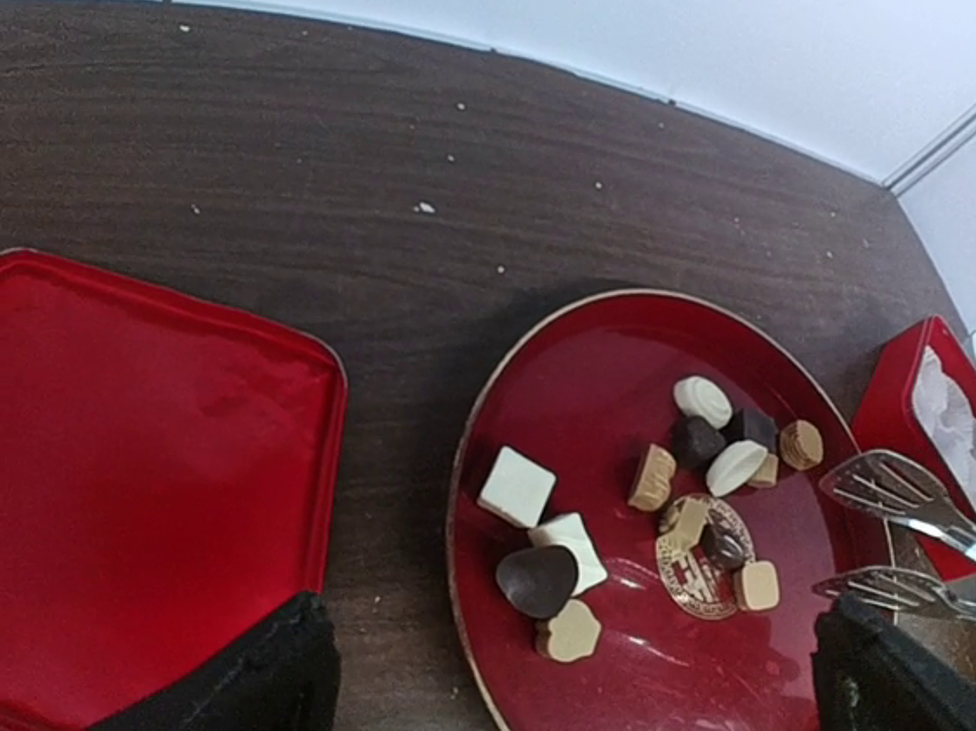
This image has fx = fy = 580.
Prompt: How far forward must the end effector still travel before its fingertips come level with the red lid @ (171, 422)? A rough figure will do. Tell me briefly.
Response: 4 in in the pointing direction.

Prompt: Measured only along the gripper's pointing direction, how far away from the fingertips is the tan chocolate @ (650, 492)? A rough figure will do. Tell me briefly.
Response: That'd be 6 in.

Prompt: Distance of the plate @ (580, 393) from the lens? A rough figure will do. Tell me briefly.
Response: It's 12 in away.

Prompt: How much lateral travel brings the tool tip in line with the red lid @ (171, 422)? A rough figure will do. Tell me briefly.
Response: Estimate: 6 in left.

Prompt: Operator question: is the tan chocolate @ (650, 492) to the gripper's left in this view? (Y/N)
Response: N

